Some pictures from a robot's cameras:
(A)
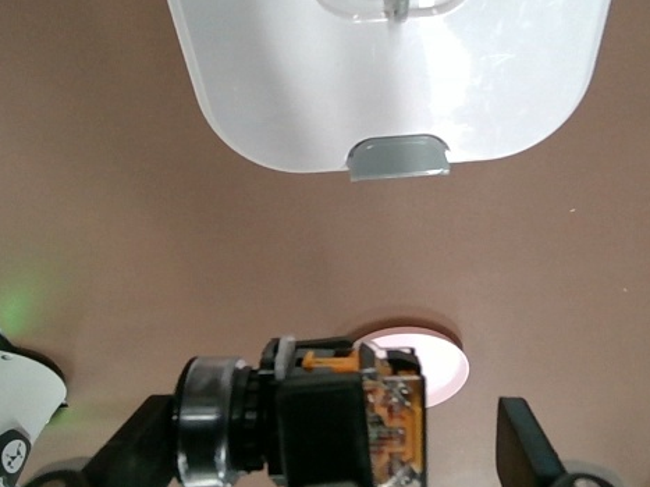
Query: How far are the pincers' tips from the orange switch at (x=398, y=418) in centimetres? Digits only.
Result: 2.0
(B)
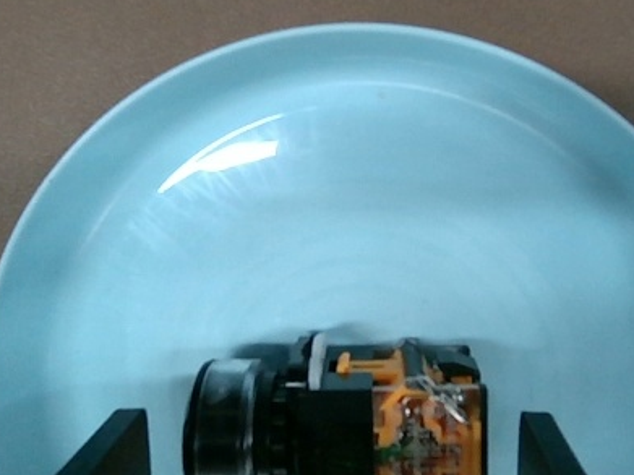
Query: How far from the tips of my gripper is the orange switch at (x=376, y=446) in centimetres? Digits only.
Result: 3.1
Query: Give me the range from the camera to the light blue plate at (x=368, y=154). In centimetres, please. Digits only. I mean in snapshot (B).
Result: 15.3
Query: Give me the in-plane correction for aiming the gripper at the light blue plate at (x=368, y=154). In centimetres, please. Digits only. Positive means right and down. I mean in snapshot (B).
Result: 0.9, -7.6
